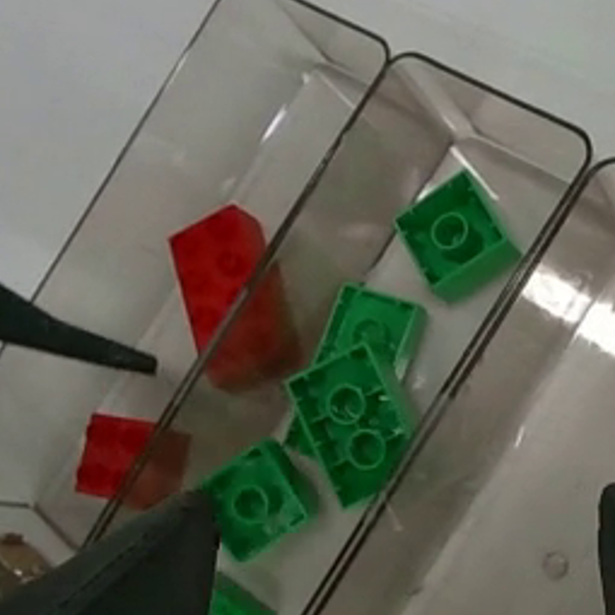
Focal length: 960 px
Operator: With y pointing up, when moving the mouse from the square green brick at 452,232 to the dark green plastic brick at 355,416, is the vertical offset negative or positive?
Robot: negative
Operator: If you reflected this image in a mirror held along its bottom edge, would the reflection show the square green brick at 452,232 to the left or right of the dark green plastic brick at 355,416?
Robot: right
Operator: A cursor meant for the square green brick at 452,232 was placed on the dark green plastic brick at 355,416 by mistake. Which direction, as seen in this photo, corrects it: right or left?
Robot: right
